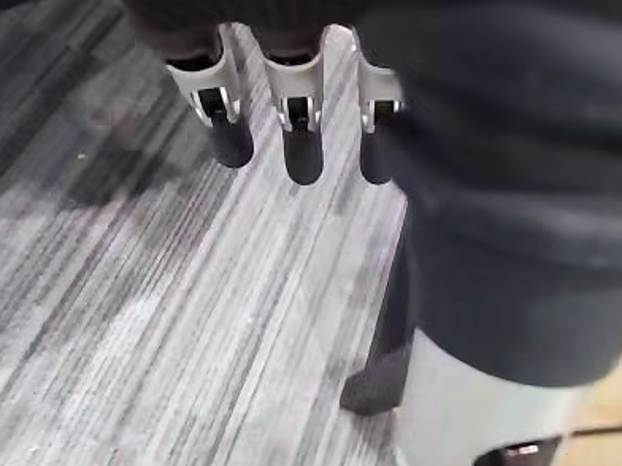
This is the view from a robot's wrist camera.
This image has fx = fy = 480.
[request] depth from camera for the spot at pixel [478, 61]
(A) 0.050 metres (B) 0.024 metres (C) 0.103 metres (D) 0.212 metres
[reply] A
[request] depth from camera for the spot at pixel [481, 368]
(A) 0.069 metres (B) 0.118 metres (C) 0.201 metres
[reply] A
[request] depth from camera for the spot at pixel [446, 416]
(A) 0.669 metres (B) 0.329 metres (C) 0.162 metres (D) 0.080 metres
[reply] D
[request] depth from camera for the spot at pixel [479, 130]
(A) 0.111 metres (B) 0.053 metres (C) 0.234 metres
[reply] B
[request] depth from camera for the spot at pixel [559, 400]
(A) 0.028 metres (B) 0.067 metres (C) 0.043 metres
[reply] B
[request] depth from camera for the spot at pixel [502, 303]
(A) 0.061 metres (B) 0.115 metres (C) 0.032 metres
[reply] A
